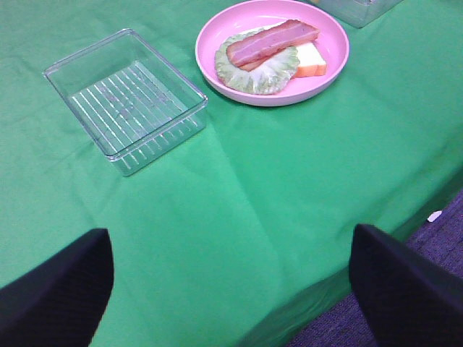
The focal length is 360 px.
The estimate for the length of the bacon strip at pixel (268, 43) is five inches.
